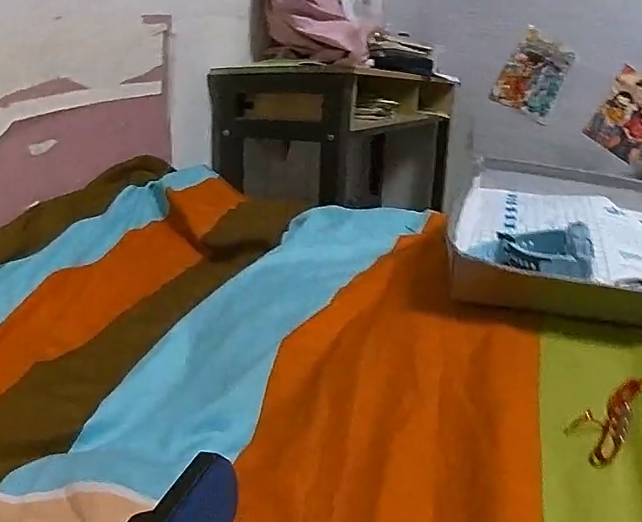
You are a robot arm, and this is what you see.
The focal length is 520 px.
From this vantage point, how far off is the gold hair clip located at [611, 419]? Use metres. Number only.
0.254

What's the distance to point [441, 370] from the camera position? Use metres. Number only.
0.310

Give me the depth of the small desk located at [326, 128]. Use metres. Number only.
1.176

How far back from the grey tray located at [637, 305] is point [318, 230] along the optical axis? Use metres. Number only.
0.397

Guess how far point [469, 106] is from the lens. Use metres. Number only.
2.135

Looking at this photo, what's the depth of the striped bedspread located at [376, 396]? Use metres. Number only.
0.312

